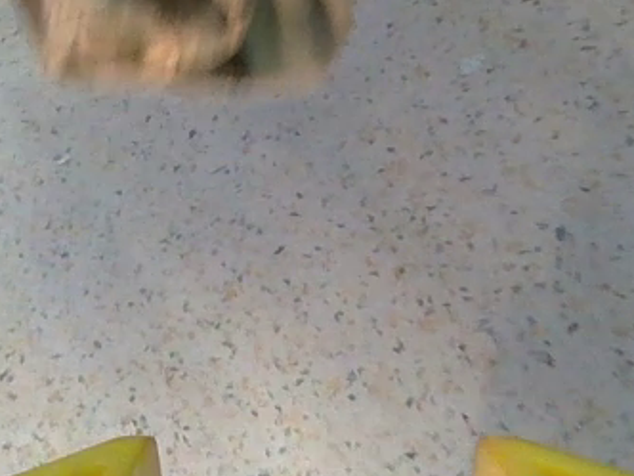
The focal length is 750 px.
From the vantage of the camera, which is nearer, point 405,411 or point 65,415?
point 405,411

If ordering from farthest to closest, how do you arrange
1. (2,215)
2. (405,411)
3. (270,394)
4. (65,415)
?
(2,215)
(65,415)
(270,394)
(405,411)

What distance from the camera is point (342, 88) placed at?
28.6cm

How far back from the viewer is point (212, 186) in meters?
0.295

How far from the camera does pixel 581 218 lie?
229 mm

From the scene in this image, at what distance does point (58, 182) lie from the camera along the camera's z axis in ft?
1.098

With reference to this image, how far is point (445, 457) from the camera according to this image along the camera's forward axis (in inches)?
8.65

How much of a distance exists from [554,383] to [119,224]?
0.182 meters

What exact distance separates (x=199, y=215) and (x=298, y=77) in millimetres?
126

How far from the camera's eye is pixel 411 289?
244mm

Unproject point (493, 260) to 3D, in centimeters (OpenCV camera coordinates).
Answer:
(5.5, 0.7, 23.6)

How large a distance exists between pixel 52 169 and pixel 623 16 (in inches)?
9.68

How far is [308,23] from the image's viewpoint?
176 mm

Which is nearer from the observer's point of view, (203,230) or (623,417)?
(623,417)

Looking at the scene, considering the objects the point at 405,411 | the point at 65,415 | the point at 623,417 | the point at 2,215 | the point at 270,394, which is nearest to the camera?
the point at 623,417

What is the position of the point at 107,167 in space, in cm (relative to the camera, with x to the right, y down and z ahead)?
(-9.1, -3.1, 32.5)

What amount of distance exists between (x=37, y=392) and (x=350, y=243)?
0.139 meters

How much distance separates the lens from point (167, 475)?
0.256 m

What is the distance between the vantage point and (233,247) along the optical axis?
28.0 centimetres

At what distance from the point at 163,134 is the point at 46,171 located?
6.5cm

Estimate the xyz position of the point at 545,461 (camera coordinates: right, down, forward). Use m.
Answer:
(0.025, 0.025, 0.084)

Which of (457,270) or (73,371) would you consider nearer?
(457,270)
